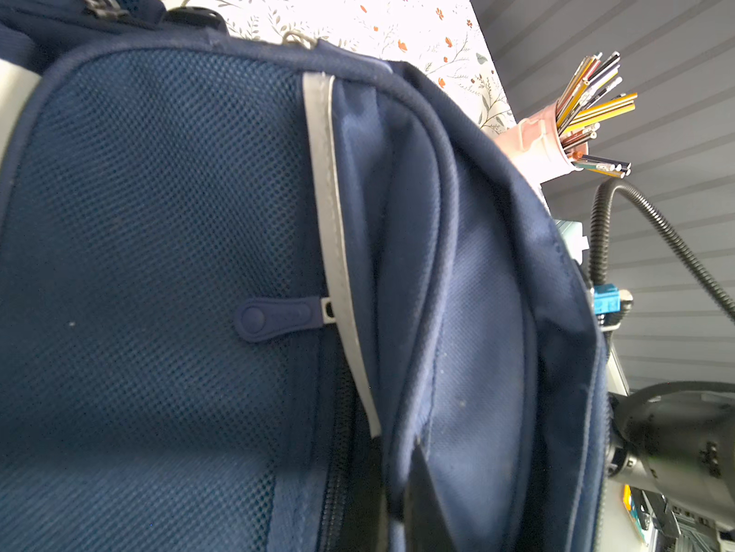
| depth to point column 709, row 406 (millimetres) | 154 |
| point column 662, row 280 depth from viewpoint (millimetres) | 539 |
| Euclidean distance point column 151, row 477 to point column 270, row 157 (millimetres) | 104 |
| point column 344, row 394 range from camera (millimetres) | 108 |
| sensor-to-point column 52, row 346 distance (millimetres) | 105 |
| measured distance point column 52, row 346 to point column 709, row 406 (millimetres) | 293 |
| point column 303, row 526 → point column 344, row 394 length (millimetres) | 40 |
